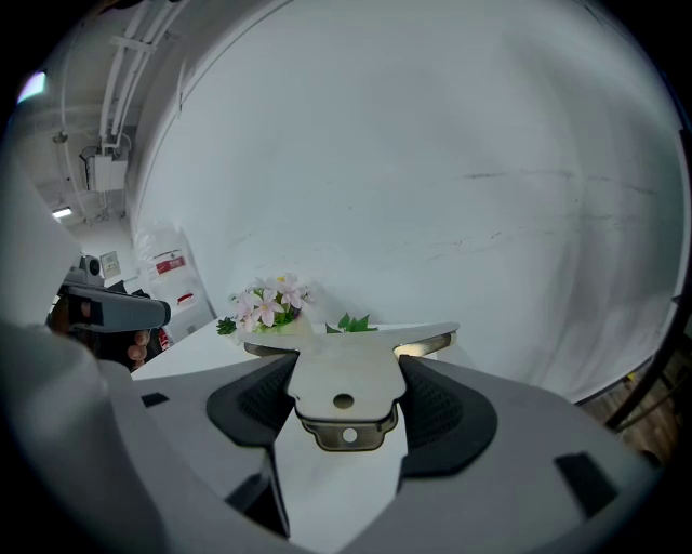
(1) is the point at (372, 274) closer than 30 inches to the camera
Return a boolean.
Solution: true
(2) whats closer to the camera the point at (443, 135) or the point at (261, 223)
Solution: the point at (443, 135)
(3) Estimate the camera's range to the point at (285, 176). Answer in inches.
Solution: 16.2 inches
